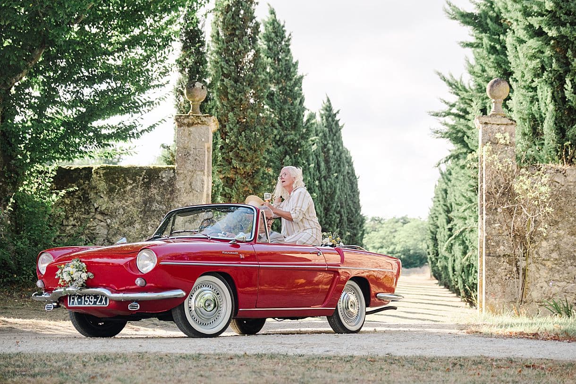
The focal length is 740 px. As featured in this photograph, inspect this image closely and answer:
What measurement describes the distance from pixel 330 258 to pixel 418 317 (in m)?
9.44

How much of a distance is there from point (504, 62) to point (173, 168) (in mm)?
6998

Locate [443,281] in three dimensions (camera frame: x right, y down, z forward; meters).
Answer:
(6.79, 3.93, 32.25)

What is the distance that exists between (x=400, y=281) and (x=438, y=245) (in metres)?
10.7

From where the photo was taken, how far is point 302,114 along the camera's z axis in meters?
25.2

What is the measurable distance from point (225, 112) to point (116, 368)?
16.7m

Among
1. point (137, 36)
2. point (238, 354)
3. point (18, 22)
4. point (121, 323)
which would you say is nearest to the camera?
point (238, 354)

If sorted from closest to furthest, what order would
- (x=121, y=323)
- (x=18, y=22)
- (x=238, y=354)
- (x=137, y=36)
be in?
1. (x=238, y=354)
2. (x=121, y=323)
3. (x=18, y=22)
4. (x=137, y=36)

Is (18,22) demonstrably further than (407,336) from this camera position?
Yes

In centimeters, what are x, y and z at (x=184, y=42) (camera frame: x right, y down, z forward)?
(-278, -402, 1980)

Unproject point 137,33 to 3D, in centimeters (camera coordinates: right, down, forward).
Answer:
(-258, -272, 1262)

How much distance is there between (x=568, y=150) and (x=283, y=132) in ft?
43.6

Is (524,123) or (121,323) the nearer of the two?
(121,323)

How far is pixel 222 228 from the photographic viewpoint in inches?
292

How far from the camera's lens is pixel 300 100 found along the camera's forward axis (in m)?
25.3

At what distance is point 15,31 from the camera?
35.6 feet

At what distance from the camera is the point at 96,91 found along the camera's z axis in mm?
12344

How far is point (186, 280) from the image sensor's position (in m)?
6.57

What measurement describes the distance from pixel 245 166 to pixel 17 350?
14.7 meters

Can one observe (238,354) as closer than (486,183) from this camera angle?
Yes

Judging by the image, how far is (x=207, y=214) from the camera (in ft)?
25.2

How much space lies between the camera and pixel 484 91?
598 inches

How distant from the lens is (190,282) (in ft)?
21.7
